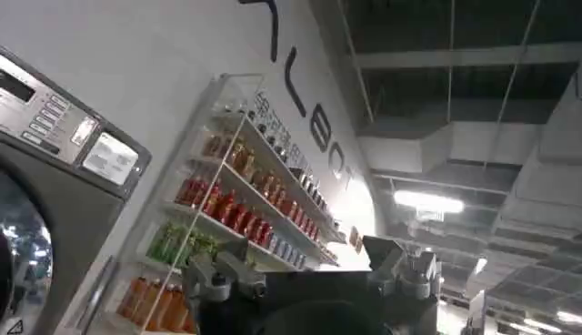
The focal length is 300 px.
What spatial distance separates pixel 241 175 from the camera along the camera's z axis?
2.04 metres

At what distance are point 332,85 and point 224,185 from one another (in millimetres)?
2484

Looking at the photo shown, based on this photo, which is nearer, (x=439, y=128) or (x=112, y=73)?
(x=112, y=73)

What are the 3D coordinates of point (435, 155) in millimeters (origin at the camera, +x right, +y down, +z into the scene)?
(2445, -316, 5223)

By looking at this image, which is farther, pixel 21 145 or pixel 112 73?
pixel 112 73

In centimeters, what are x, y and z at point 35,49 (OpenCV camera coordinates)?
(-103.8, -49.4, 119.2)

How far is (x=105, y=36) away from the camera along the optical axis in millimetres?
1416

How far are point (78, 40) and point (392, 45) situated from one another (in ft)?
12.06

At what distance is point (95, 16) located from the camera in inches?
54.04

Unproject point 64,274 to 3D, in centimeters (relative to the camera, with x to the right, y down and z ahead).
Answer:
(-47.9, 21.0, 61.9)

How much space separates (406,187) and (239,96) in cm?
557.5

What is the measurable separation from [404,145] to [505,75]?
1635 millimetres

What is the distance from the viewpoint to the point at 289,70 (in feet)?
9.70

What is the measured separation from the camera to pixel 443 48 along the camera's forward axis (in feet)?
12.01

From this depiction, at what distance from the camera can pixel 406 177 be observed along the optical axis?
19.807 ft

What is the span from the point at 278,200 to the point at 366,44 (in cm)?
287.4

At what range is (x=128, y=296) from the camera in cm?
148.2

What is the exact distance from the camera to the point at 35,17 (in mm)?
1187

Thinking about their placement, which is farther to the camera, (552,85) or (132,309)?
(552,85)

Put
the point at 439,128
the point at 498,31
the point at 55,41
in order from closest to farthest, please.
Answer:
the point at 55,41
the point at 498,31
the point at 439,128

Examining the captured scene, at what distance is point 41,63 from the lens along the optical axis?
47.82 inches

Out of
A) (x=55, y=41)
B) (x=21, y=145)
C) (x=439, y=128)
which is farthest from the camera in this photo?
(x=439, y=128)

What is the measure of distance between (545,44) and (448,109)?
5.160ft
